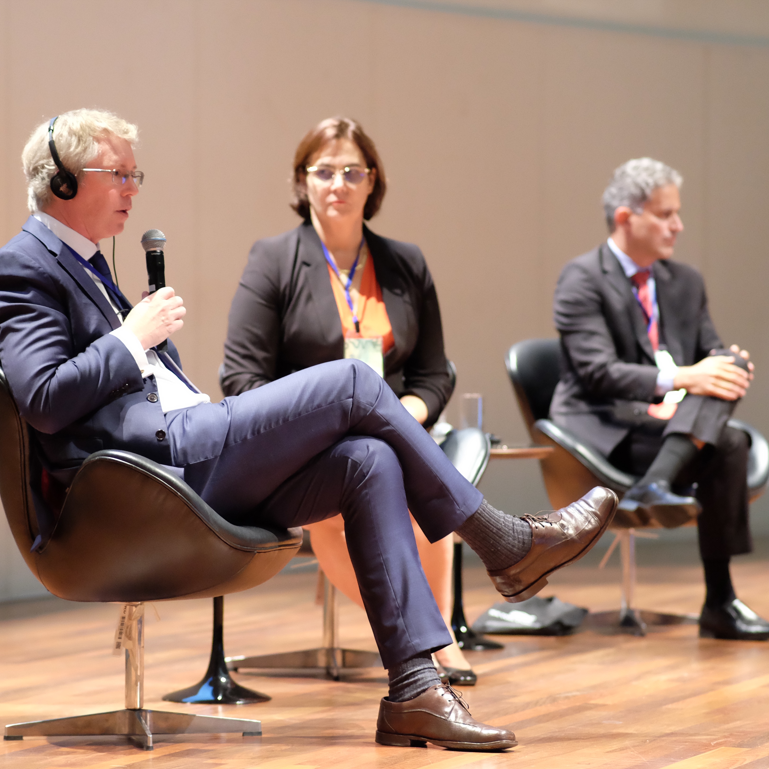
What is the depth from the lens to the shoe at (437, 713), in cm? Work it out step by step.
Edges: (376, 725), (514, 734)
True size parallel to the image plane ≈ 26.4 cm
Size in the image = sqrt((514 - 376)^2 + (734 - 725)^2) = 138 px
Focal length ≈ 4090 px
Distance = focal length * true size / size in the image = 4090 * 26.4 / 138 = 782.4 cm
